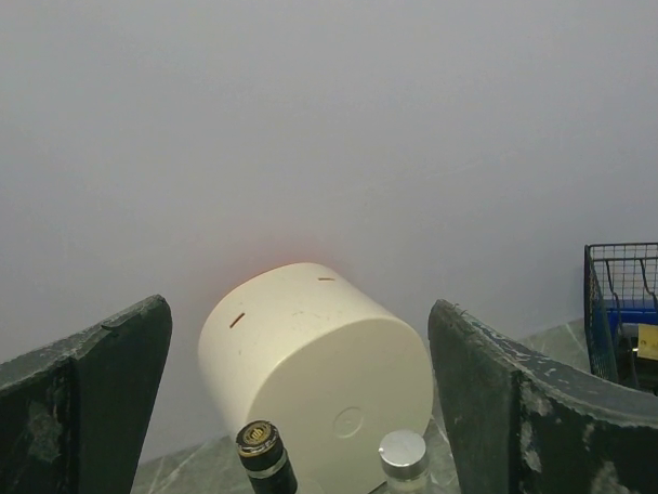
Question: How far is it, along the gripper's heading, from the fingertips to the small black-capped bottle located at (259, 444)? Answer in millimetres.
Answer: 11 millimeters

Question: gap between jaw tips and the silver cap?
[1] 313 millimeters
[2] 105 millimeters
[3] 151 millimeters
[4] 217 millimeters
Answer: 4

Question: Measure the sideways offset of the small black-capped bottle located at (259, 444) from the jaws.
[1] right by 30 millimeters
[2] left by 30 millimeters
Answer: 2

